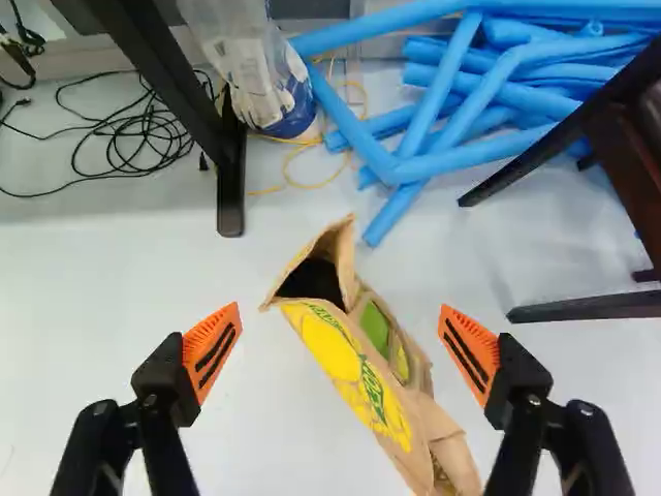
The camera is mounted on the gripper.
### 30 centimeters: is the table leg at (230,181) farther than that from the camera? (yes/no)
yes

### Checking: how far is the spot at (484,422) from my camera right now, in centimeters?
Close to 61.5 centimeters.

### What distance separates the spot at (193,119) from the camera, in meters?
The camera is 0.487 meters from the spot at (193,119).

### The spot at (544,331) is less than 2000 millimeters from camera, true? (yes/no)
yes

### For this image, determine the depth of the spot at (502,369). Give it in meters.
The depth is 0.115 meters.

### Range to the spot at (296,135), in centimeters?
Its depth is about 74.4 centimeters.

